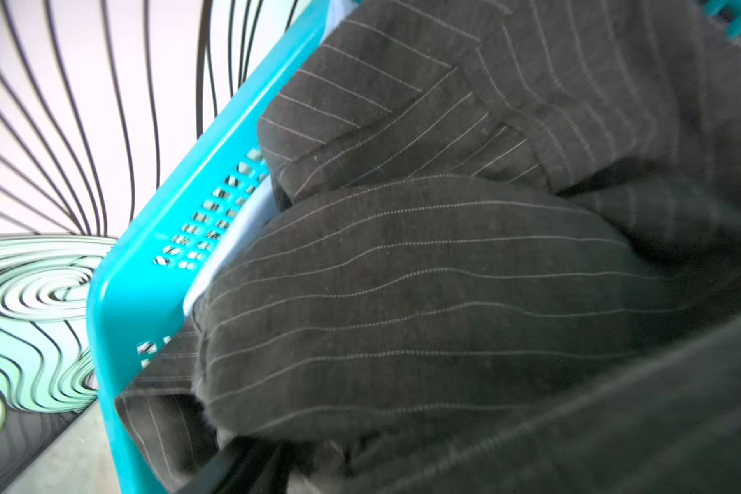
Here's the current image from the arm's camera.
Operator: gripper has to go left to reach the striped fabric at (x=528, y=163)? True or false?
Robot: False.
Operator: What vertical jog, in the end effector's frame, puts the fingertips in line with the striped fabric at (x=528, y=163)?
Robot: Up by 6.3 cm.
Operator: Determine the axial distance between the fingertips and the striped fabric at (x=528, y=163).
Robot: Approximately 5.4 cm.
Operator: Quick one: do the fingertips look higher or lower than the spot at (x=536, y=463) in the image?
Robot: Higher.
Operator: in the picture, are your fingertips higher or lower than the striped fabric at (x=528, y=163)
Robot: Lower.
